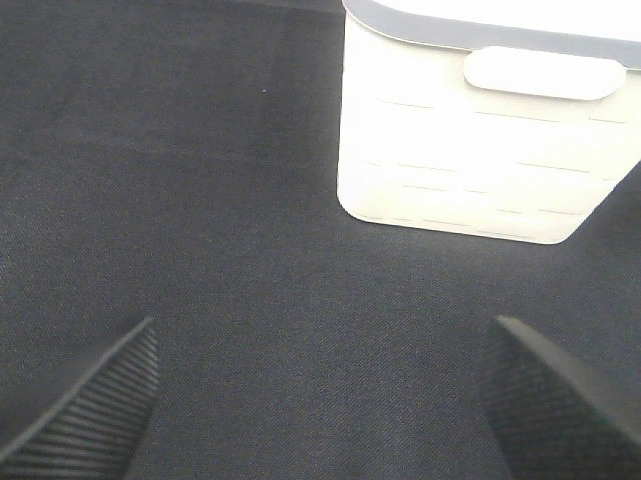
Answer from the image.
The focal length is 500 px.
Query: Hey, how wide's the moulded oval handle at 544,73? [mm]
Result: 26 millimetres
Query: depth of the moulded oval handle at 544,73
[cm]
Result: 29.2 centimetres
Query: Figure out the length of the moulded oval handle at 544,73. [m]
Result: 0.091 metres
